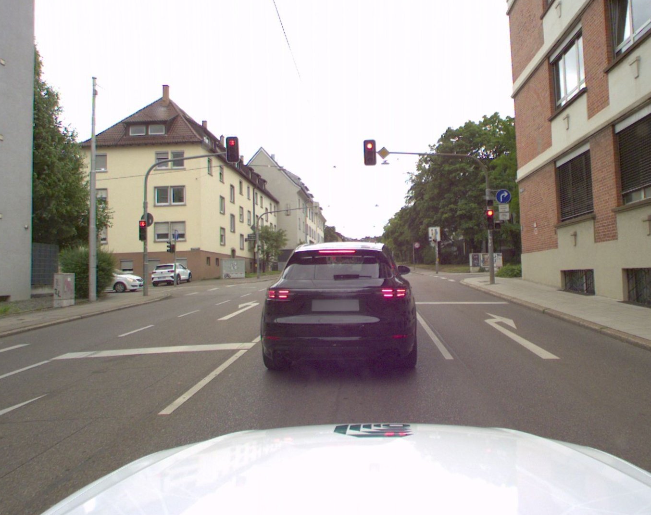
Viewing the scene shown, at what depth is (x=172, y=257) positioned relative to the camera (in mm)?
38725

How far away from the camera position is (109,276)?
1952 cm

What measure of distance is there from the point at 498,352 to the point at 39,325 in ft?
36.6

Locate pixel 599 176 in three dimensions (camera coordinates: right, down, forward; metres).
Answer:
(7.61, -2.21, 12.22)

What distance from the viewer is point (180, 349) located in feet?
26.0

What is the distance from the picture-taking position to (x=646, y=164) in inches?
405

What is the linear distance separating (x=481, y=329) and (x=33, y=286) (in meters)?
18.6

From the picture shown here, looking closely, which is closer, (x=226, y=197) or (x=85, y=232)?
(x=85, y=232)

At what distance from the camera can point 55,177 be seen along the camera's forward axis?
20.3 meters

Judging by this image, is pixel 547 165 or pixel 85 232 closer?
pixel 547 165

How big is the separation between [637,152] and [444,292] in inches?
311

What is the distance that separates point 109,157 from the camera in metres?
39.5

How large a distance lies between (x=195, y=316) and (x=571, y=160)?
13331 mm

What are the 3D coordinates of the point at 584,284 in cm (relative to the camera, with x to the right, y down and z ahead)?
(806, 83, 1380)

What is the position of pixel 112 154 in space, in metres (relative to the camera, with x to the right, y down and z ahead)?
(-17.16, -8.35, 39.54)

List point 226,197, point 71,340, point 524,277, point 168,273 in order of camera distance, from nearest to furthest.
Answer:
point 71,340 < point 524,277 < point 168,273 < point 226,197

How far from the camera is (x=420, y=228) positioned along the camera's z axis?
168 ft

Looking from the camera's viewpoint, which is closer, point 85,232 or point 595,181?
point 595,181

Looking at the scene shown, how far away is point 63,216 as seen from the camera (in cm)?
2096

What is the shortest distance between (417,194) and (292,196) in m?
24.4

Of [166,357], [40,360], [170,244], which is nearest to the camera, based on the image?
[166,357]

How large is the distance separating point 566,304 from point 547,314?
97cm

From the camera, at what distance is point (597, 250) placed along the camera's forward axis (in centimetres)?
1254
